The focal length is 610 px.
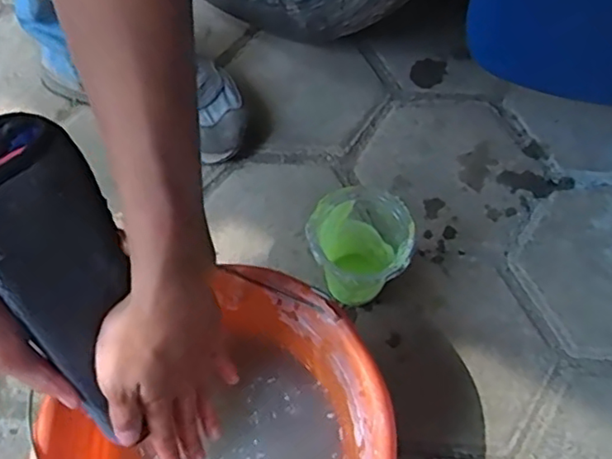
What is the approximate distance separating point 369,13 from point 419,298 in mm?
297

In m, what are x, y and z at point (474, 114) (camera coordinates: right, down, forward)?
(0.197, -0.135, 0.717)

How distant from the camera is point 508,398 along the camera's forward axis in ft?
1.880

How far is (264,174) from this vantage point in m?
0.703

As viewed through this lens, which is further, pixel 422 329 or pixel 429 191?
pixel 429 191

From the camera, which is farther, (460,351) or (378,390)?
(460,351)

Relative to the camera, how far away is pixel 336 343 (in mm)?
451

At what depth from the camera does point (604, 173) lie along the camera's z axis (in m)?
0.666

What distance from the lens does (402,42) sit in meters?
0.763

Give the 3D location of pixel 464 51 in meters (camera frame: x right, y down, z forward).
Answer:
(0.199, -0.223, 0.768)

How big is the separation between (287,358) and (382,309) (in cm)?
14.3

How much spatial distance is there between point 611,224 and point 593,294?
0.085 metres

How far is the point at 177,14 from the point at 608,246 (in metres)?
0.519

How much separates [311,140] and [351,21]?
0.140 meters

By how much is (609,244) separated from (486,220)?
0.410ft

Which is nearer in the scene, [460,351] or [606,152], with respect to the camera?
[460,351]

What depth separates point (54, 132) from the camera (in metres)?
0.346

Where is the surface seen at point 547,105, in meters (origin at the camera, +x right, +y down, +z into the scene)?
(0.286, -0.147, 0.727)

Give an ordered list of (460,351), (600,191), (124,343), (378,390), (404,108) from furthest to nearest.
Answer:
1. (404,108)
2. (600,191)
3. (460,351)
4. (378,390)
5. (124,343)

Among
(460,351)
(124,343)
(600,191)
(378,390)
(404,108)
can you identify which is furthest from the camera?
(404,108)

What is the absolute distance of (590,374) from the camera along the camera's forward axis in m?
0.580

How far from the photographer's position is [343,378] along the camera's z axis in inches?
18.13

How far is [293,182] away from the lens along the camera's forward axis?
0.693 metres
